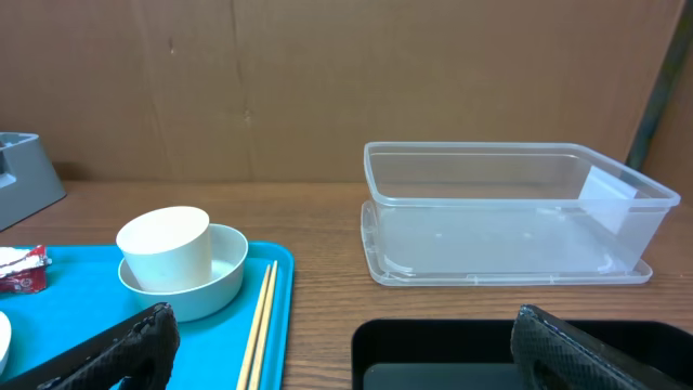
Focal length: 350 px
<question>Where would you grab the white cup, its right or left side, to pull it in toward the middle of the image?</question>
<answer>right</answer>
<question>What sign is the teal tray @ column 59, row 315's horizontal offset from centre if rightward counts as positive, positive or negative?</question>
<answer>negative</answer>
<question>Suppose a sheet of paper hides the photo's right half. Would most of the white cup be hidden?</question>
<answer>no</answer>
